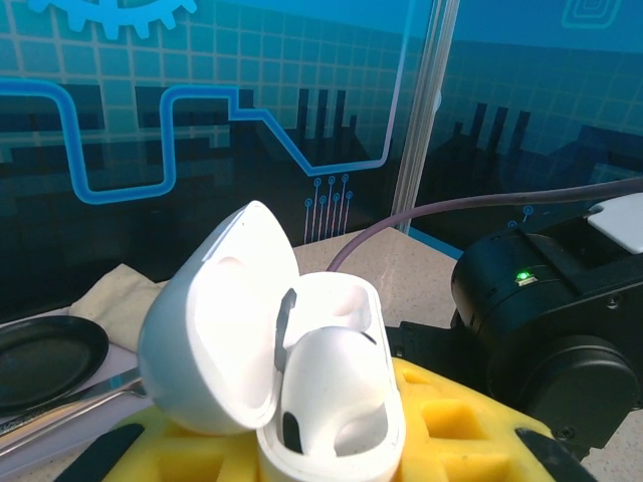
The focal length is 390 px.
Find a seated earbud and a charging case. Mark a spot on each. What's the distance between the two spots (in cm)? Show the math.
Seated earbud: at (336, 376), depth ≈ 5.6 cm
Charging case: at (213, 341), depth ≈ 5.3 cm
Difference in the image plane ≈ 1.8 cm
Depth difference = 5.6 − 5.3 = 0.3 cm
Straight-line distance = √(difference in the image plane² + depth difference²) = √(1.8² + 0.3²) = 1.8 cm
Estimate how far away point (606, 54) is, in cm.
59.9
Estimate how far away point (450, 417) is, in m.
0.069
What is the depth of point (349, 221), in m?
0.864
